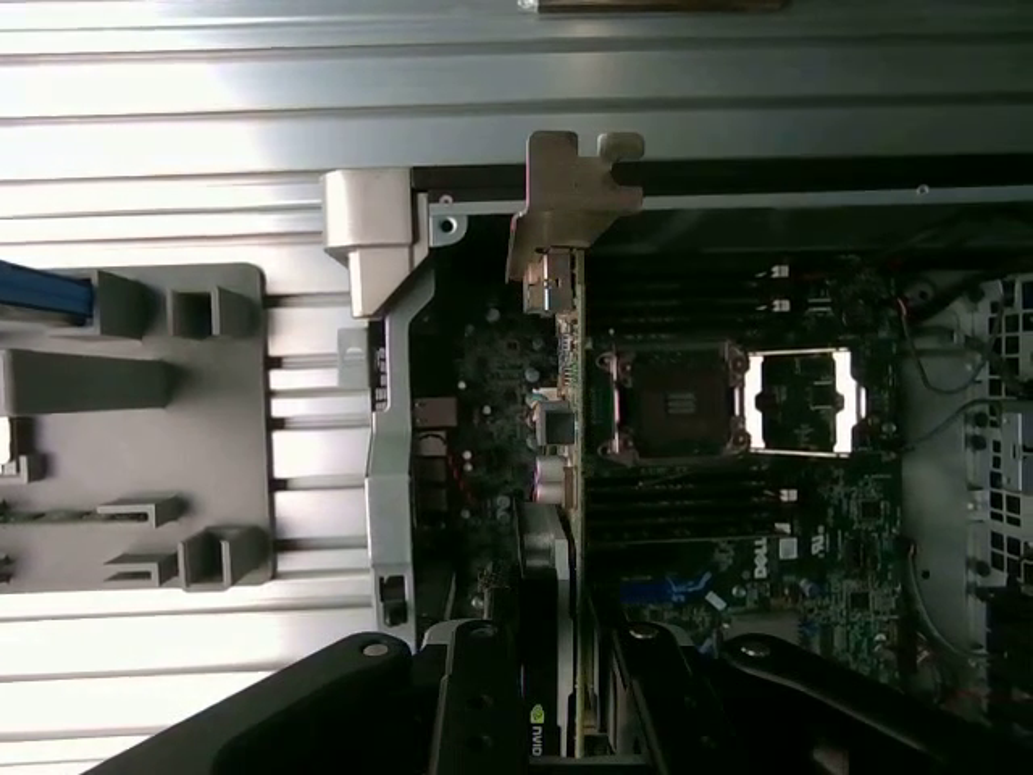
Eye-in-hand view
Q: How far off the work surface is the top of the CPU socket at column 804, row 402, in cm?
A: 6.6
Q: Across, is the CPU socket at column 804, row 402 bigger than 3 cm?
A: Yes.
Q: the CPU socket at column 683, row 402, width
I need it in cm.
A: 8.0
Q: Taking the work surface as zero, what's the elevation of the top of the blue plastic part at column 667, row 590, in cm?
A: 2.7
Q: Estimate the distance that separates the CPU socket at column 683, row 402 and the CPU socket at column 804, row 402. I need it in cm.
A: 7.8
